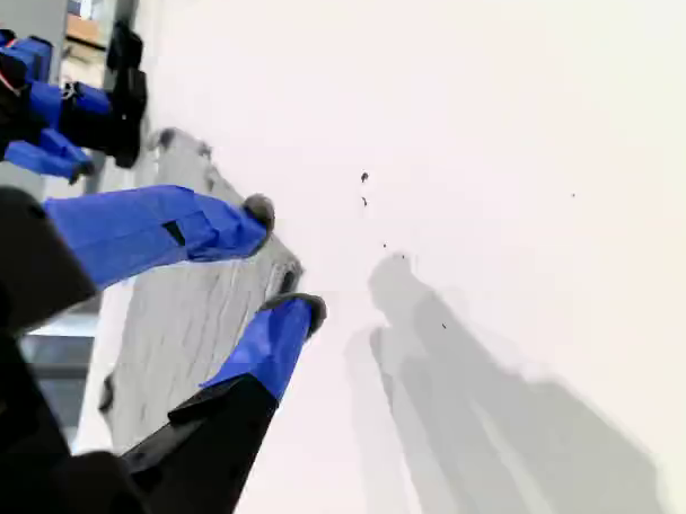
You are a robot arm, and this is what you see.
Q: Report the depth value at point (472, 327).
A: Roughly 122 mm.
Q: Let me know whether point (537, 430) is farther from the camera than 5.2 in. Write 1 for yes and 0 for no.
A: 0
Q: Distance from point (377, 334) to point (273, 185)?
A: roughly 104 mm
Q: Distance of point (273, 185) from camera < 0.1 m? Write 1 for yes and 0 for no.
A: 0
